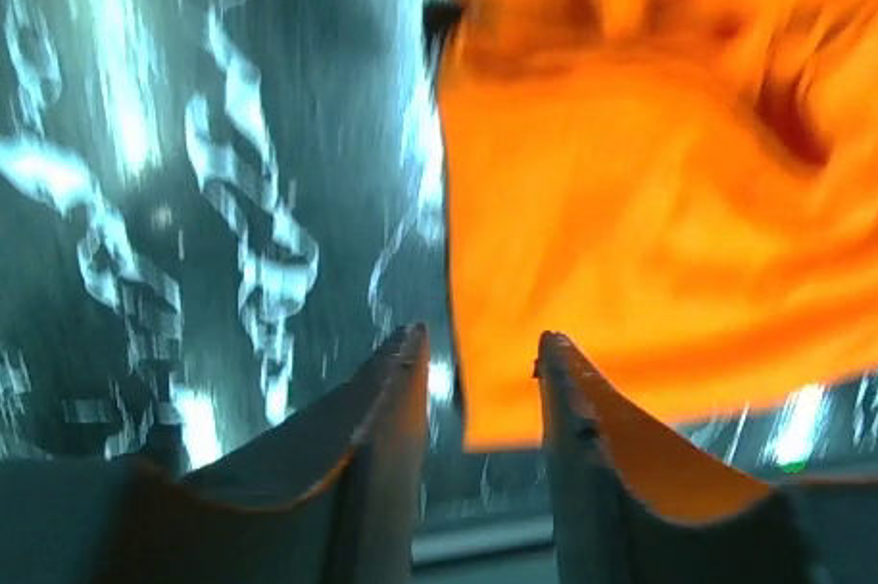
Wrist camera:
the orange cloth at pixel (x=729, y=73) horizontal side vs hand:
right
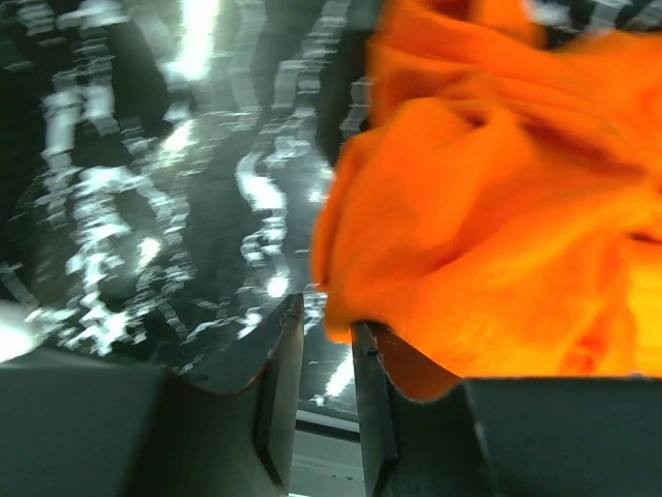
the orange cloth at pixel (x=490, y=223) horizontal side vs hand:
right
